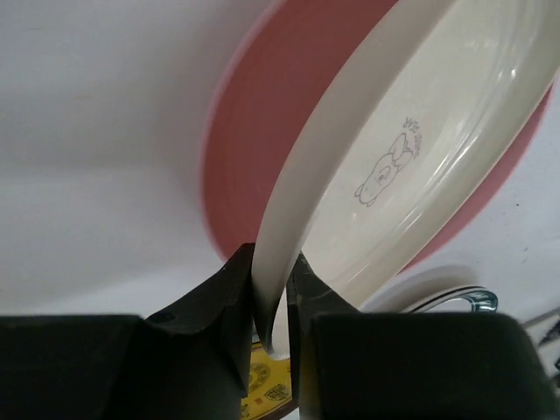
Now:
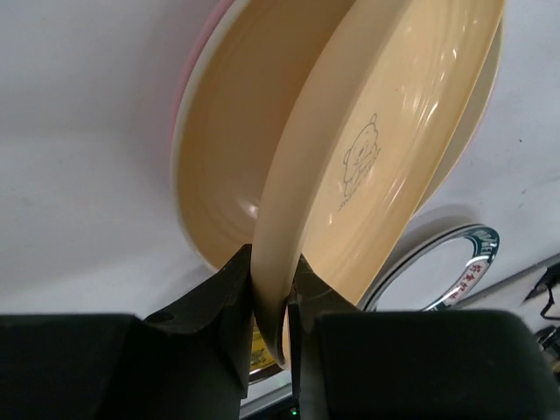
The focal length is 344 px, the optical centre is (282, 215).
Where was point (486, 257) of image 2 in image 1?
hidden
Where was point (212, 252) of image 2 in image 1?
hidden
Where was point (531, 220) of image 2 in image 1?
[537, 274]
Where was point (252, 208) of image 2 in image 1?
hidden
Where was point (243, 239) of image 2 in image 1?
hidden
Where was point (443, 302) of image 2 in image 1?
hidden
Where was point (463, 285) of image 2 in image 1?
hidden
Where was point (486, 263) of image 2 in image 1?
hidden
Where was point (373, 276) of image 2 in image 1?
hidden
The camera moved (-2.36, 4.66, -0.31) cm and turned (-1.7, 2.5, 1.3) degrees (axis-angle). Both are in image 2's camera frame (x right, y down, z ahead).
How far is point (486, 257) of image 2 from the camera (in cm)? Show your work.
In image 1: hidden, so can't triangulate
Depth: about 39.6 cm
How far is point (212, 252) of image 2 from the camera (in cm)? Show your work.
In image 1: hidden, so can't triangulate
Depth: about 18.3 cm
